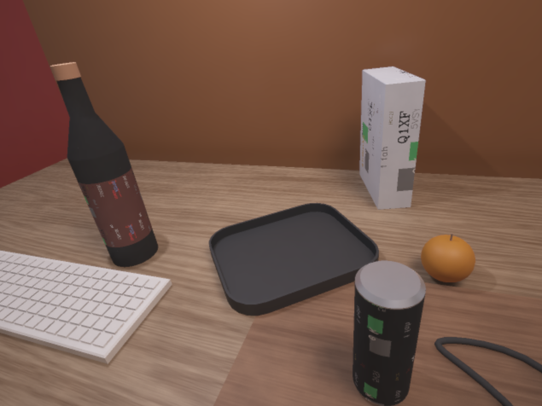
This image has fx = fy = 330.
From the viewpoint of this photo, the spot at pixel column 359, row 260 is 478 millimetres away.
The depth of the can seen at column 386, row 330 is 251 millimetres.
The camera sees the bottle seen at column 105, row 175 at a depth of 455 millimetres.
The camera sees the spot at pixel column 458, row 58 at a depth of 637 millimetres.
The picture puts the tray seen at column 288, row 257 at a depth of 502 millimetres.
